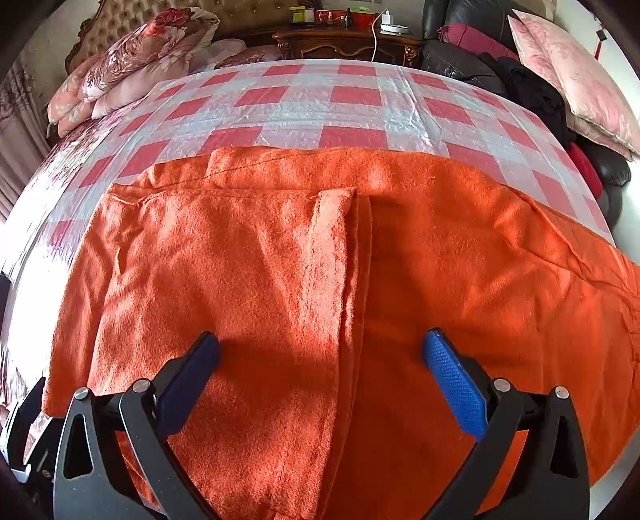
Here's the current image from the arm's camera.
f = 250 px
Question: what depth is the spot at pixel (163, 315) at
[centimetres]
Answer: Its depth is about 11.3 cm.

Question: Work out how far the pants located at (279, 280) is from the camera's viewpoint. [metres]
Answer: It's 0.122 m away.

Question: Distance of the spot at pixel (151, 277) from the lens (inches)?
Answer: About 4.9 in from the camera.

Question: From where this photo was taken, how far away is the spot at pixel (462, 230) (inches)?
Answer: Roughly 4.8 in from the viewpoint.

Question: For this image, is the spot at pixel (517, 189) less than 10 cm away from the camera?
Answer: No

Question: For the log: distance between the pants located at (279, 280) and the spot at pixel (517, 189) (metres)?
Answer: Approximately 0.226 m.

